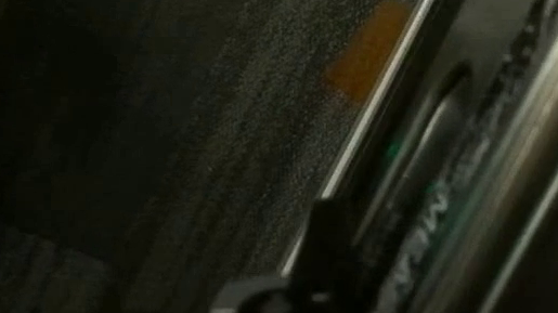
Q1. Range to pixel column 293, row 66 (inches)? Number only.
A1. 39.6

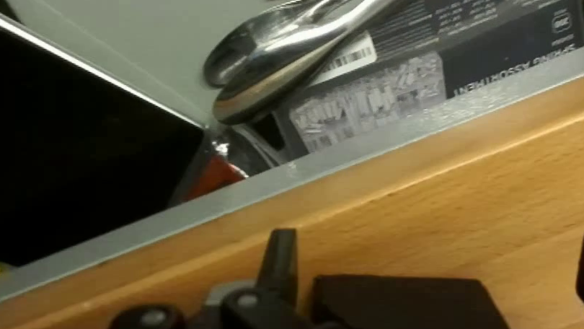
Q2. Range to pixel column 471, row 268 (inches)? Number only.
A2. 9.9

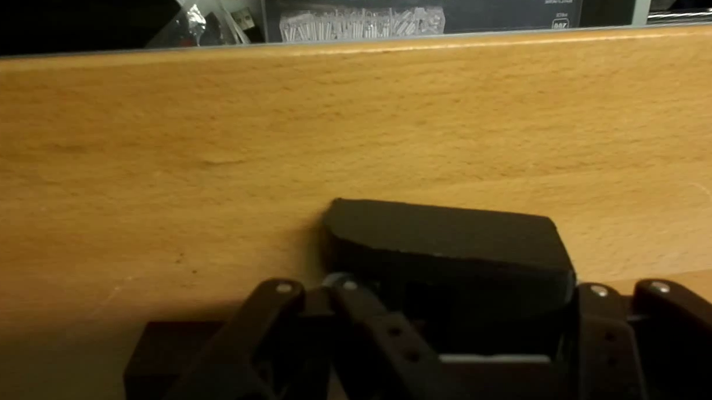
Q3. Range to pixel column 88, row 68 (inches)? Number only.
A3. 5.8

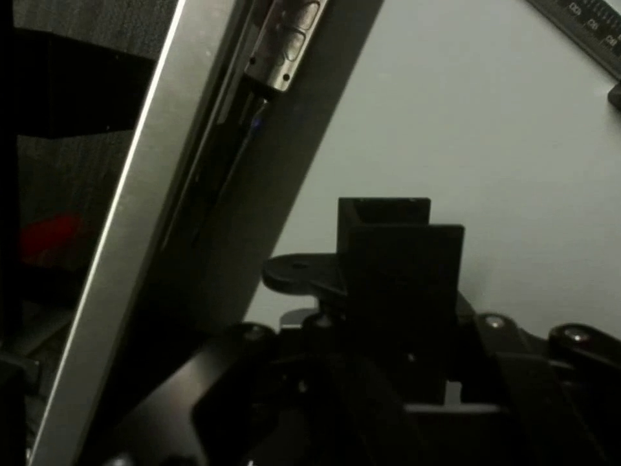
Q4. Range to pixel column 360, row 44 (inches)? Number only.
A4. 8.1

